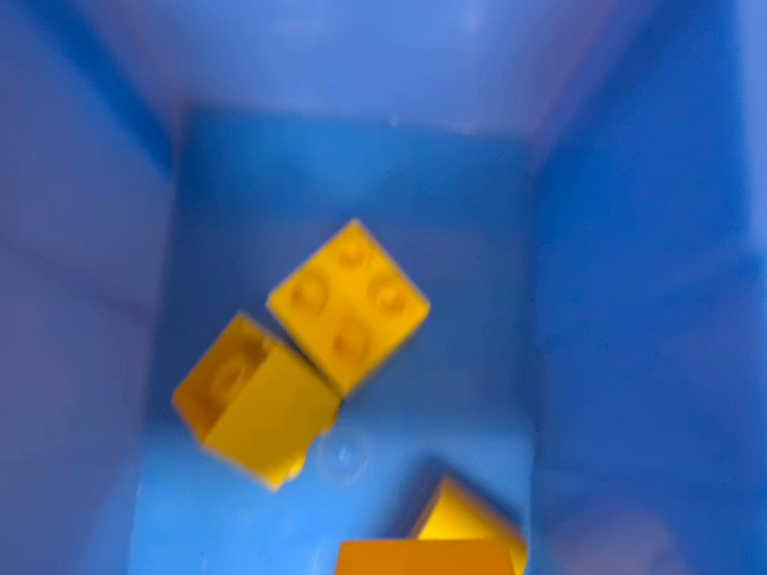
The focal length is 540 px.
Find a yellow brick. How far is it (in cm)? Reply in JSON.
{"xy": [256, 404], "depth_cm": 15.4}
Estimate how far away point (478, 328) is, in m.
0.188
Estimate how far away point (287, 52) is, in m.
0.169
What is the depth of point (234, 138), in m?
0.188
